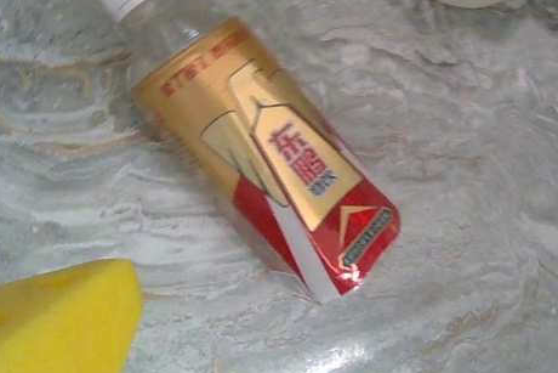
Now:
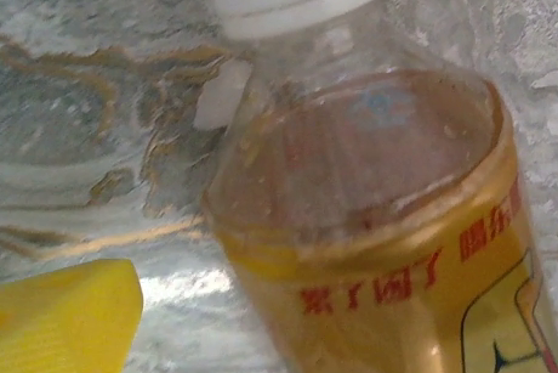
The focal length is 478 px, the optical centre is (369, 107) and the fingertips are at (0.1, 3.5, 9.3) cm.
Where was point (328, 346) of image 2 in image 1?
[180, 110]
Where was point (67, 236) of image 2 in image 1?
[81, 144]
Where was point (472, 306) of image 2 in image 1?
[230, 79]
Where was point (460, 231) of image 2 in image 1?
[209, 48]
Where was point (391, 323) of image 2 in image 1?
[196, 88]
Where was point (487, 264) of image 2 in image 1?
[229, 61]
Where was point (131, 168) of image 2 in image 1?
[103, 109]
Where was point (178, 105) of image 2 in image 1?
[117, 78]
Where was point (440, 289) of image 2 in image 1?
[210, 70]
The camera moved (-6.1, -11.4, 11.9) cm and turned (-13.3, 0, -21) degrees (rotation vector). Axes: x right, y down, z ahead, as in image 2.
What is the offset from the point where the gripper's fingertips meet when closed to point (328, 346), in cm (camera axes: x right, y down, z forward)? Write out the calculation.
Match in image 1: (180, 110)
Lens distortion: small
Corrected for the turn = (180, 110) rotated by (13.3, 0, 21) degrees = (205, -72)
Disparity in y = -72 - 346 = -418 px
Pixels from centre = -72 - 107 = -179 px
Depth = (focal length * move down - pixels from centre * move ahead) / disparity = (478 * (-11.4) - (-179) * 11.9) / (-418) = (-5449.2 - (-2130.1)) / (-418) = -3319.1 / (-418) = 7.9 cm
Right of the camera = (x - centre x) * depth / focal length = (328 - 369) * 7.9 / 478 = -0.7 cm
Down from the camera = (y - centre y) * depth / focal length = (346 - 107) * 7.9 / 478 = 4.0 cm
Offset = (right, down, depth) - fingertips = (-0.7, 4.0, 7.9) - (0.1, 3.5, 9.3) = (-0.8, 0.5, -1.4) cm
Between the fingers? yes
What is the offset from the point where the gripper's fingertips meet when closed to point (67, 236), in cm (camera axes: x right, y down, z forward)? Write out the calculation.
Match in image 1: (81, 144)
Lens distortion: small
Corrected for the turn = (81, 144) rotated by (13.3, 0, 21) degrees = (98, -75)
Disparity in y = -75 - 236 = -311 px
Pixels from centre = -75 - 107 = -182 px
Depth = (focal length * move down - pixels from centre * move ahead) / disparity = (478 * (-11.4) - (-182) * 11.9) / (-311) = (-5449.2 - (-2165.8)) / (-311) = -3283.4 / (-311) = 10.6 cm
Right of the camera = (x - centre x) * depth / focal length = (67 - 369) * 10.6 / 478 = -6.7 cm
Down from the camera = (y - centre y) * depth / focal length = (236 - 107) * 10.6 / 478 = 2.9 cm
Offset = (right, down, depth) - fingertips = (-6.7, 2.9, 10.6) - (0.1, 3.5, 9.3) = (-6.8, -0.6, 1.3) cm
Between the fingers? no
